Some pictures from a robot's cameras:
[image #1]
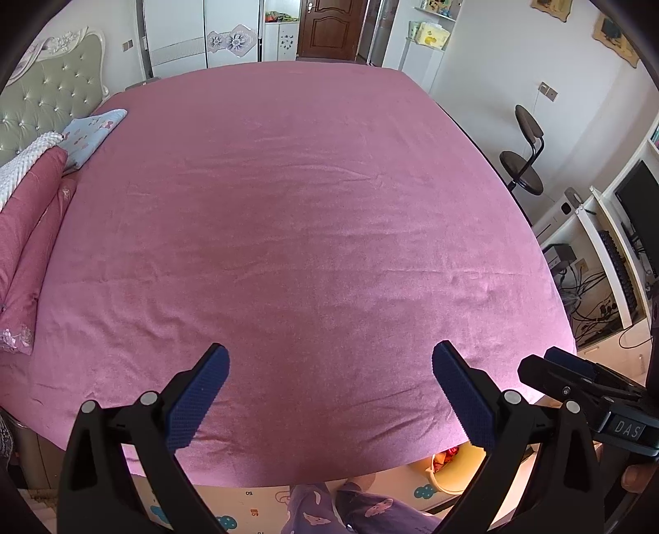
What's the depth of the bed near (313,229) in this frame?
approx. 53.6 centimetres
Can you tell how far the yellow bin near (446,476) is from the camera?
approx. 63.9 centimetres
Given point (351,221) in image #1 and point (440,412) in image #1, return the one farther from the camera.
point (351,221) in image #1
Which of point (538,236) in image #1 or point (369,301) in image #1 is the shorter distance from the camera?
point (369,301) in image #1
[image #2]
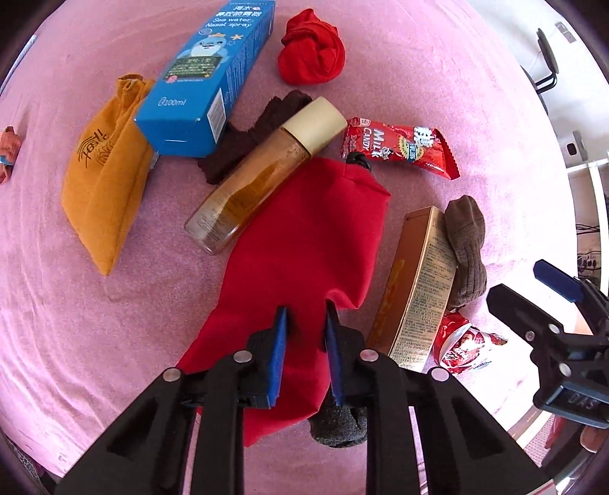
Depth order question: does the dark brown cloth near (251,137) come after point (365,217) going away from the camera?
yep
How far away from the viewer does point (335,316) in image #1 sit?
approx. 45.3 centimetres
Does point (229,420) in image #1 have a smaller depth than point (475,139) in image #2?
nope
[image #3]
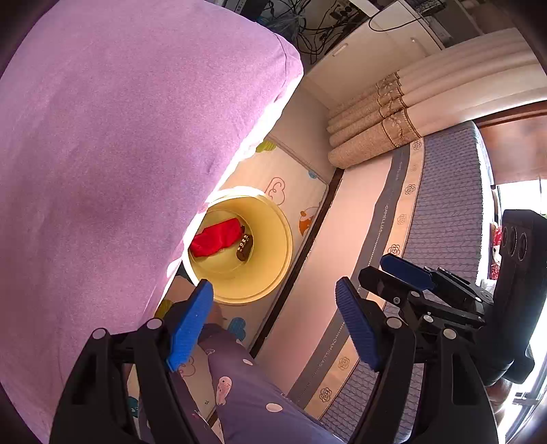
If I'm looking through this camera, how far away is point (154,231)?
approx. 21.2 centimetres
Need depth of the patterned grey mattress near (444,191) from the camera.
approx. 38.4 centimetres
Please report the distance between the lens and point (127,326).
approx. 19.9 centimetres
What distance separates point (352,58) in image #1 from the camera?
approx. 289.4 centimetres
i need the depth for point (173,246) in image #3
approx. 23.5 centimetres
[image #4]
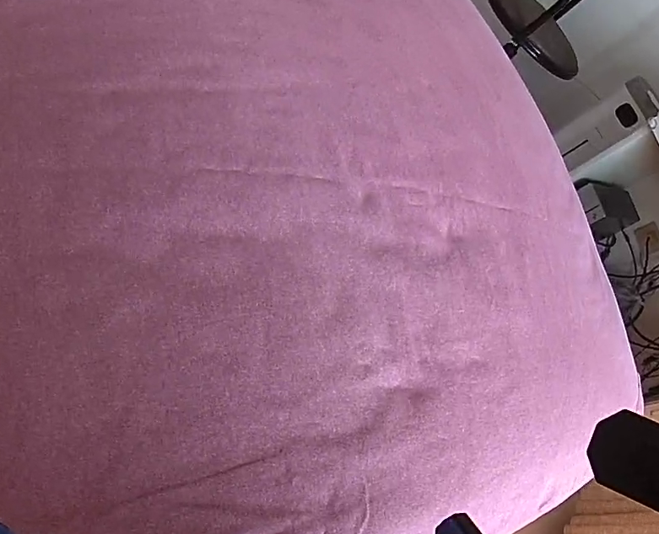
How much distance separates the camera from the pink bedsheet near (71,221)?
approx. 35.2 centimetres
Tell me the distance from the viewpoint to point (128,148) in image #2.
approx. 10.0 centimetres
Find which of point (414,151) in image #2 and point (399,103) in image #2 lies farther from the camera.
point (399,103) in image #2
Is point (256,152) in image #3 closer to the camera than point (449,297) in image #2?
nope
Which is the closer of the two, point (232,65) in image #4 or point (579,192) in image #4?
point (232,65) in image #4
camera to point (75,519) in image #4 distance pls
approx. 26.7 centimetres
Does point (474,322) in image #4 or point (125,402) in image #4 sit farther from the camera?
point (474,322) in image #4
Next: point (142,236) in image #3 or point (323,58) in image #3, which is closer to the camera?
point (142,236) in image #3
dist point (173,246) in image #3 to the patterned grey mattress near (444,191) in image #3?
approx. 57.2 centimetres
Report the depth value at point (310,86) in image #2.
approx. 15.1 centimetres
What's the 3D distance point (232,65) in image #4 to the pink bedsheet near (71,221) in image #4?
approx. 23.9 centimetres
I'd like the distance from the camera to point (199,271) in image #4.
approx. 38.5 centimetres
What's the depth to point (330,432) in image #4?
approx. 38.0 centimetres
